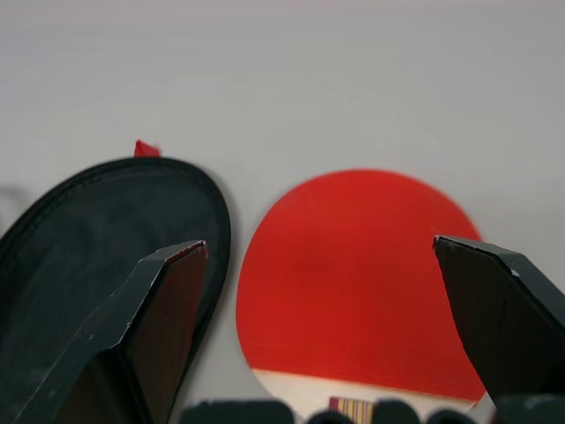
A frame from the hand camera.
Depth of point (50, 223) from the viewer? 10.7 inches.
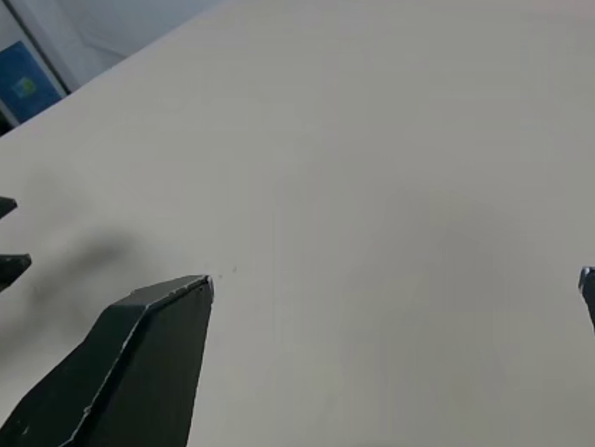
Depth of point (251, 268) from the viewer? 13.3 inches.
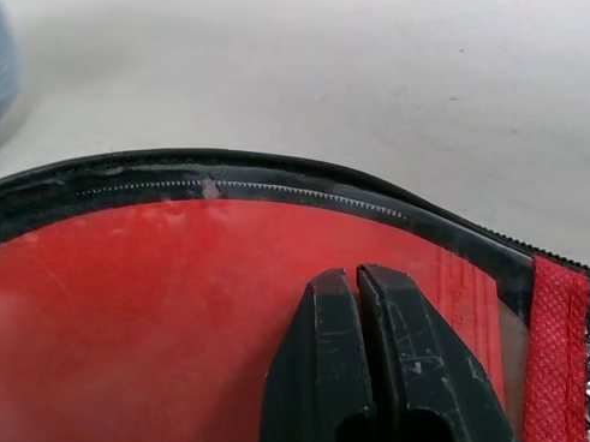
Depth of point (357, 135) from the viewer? 6.5 inches.
